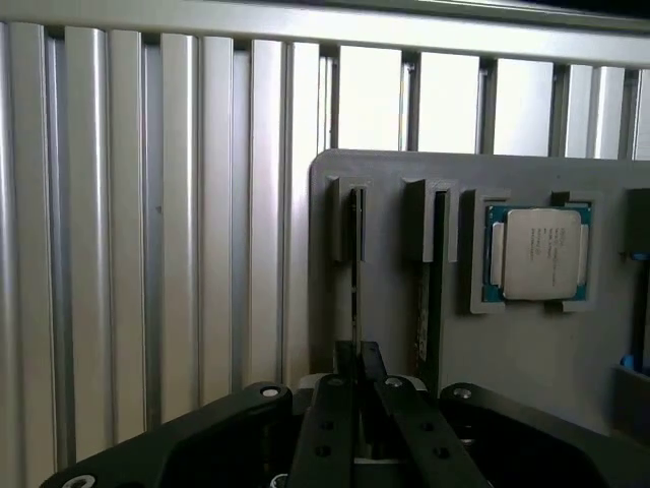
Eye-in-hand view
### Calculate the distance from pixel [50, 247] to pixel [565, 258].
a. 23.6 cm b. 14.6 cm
a. 23.6 cm

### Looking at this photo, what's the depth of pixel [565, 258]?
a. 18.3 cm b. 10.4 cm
a. 18.3 cm

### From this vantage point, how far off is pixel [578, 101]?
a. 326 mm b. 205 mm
b. 205 mm

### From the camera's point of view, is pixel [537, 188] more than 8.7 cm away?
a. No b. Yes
b. Yes

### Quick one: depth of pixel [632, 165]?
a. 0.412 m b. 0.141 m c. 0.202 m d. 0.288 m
c. 0.202 m

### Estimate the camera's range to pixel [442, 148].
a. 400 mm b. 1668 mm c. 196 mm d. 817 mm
c. 196 mm

